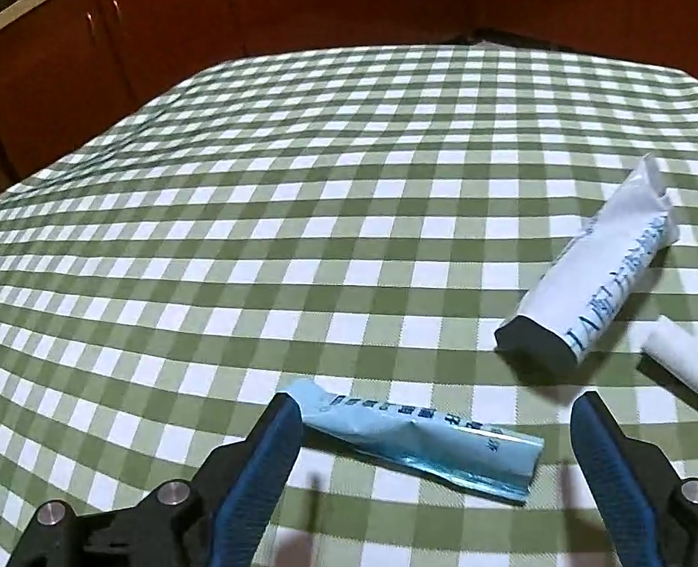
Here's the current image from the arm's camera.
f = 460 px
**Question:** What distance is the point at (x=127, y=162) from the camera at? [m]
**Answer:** 0.339 m

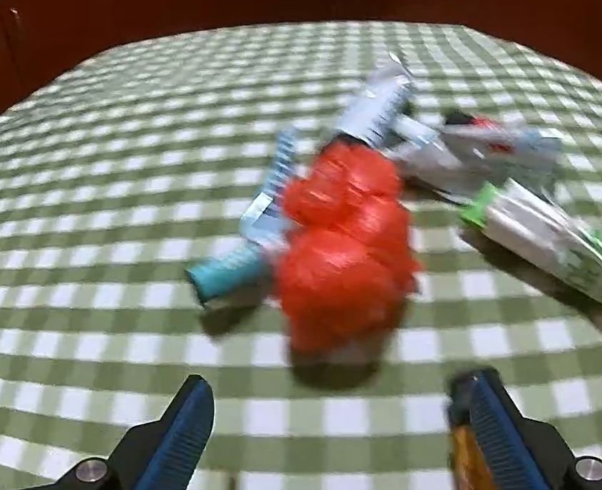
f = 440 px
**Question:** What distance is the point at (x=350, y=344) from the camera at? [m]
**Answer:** 0.166 m

